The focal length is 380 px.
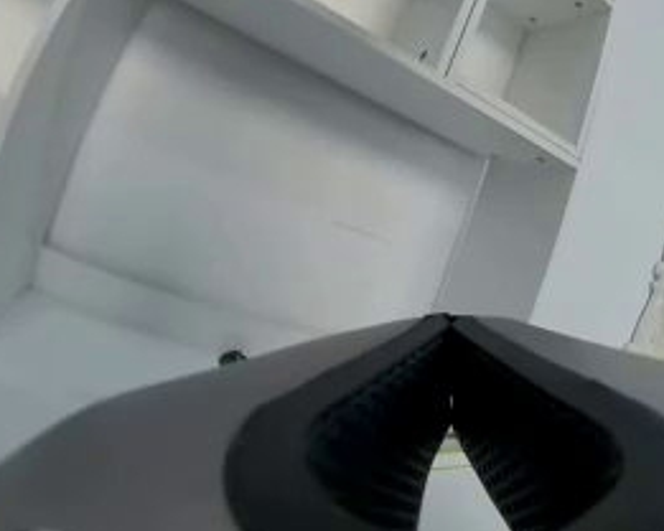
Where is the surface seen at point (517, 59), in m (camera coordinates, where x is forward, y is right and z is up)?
(0.669, 0.387, 0.431)

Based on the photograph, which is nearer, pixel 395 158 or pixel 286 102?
pixel 286 102

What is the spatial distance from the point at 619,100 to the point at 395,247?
77.3 centimetres

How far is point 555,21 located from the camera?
566mm

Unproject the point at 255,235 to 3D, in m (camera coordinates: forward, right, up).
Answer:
(0.668, -0.127, 0.048)

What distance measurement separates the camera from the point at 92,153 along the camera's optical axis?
0.569m

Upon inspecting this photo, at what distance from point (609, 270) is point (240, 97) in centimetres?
106.2

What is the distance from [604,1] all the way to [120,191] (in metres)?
0.873

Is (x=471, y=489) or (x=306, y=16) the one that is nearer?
(x=306, y=16)

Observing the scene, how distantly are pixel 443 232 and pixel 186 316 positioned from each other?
1.597 feet

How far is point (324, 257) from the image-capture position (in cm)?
71.1

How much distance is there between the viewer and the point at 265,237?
2.207 feet

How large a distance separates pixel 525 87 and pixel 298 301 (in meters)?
0.600

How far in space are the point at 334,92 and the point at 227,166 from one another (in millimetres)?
216

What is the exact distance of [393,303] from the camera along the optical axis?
30.51 inches

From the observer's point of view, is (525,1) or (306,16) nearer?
(306,16)

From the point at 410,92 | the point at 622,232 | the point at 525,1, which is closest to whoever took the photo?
the point at 410,92

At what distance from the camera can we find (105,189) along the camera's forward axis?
58.9 cm

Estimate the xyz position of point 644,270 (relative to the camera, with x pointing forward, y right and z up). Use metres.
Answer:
(1.042, 1.017, -0.090)

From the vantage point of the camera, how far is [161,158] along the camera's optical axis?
59.5 cm

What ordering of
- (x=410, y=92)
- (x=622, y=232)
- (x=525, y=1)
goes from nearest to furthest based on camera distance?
1. (x=410, y=92)
2. (x=525, y=1)
3. (x=622, y=232)

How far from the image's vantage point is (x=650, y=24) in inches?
29.96

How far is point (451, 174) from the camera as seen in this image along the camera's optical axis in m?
0.727
